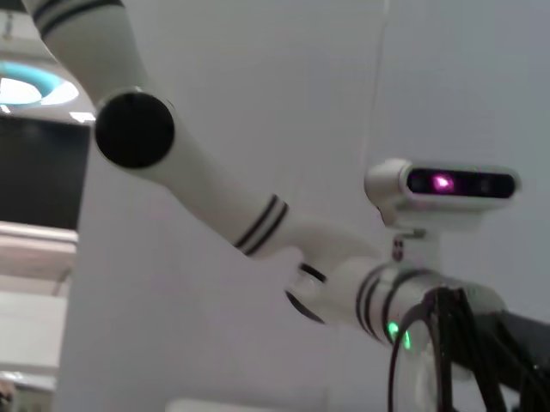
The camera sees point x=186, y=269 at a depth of 62 cm.
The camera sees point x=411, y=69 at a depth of 64 cm.
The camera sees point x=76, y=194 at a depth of 255 cm.
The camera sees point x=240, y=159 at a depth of 63 cm.
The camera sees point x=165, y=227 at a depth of 62 cm.
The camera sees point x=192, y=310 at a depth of 63 cm.
